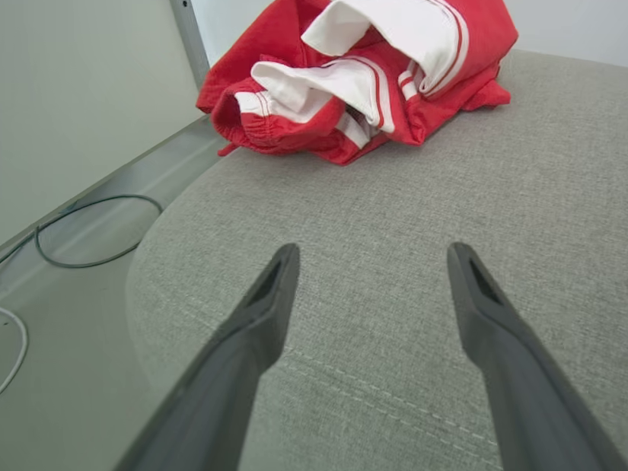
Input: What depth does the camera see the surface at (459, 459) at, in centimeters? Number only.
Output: 15.3
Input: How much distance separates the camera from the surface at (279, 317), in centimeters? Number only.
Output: 8.8
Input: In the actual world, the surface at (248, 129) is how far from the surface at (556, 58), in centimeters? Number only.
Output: 34.0
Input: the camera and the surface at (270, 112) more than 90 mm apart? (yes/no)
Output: Yes.
